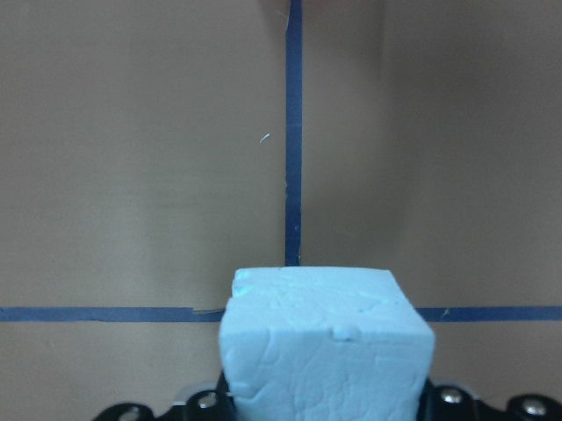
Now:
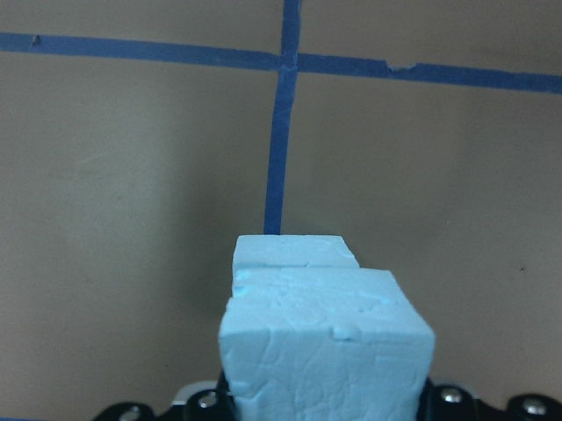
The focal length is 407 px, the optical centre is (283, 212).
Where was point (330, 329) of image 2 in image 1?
moved
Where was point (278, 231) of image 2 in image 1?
out of view
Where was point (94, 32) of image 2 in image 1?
[496, 303]
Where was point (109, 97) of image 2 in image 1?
[505, 352]
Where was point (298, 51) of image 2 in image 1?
out of view
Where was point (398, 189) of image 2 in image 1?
out of view
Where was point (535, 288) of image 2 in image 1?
out of view
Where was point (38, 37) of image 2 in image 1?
[449, 309]
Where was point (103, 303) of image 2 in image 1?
out of view
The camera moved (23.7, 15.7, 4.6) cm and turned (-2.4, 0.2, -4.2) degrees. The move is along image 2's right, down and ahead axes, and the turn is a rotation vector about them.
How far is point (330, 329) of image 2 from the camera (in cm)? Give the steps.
In image 1: it moved, so can't triangulate
Depth ~ 11.6 cm
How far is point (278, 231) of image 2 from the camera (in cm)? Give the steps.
In image 1: out of view, so can't triangulate
Depth ~ 24.1 cm
